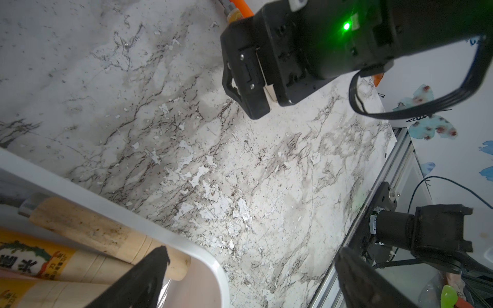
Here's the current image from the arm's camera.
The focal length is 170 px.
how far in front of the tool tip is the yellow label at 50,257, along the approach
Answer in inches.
0.9
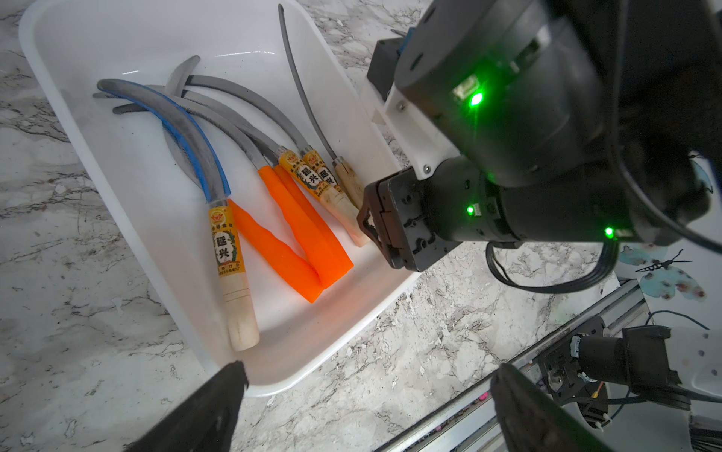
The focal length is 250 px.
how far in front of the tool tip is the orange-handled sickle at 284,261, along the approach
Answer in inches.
6.4
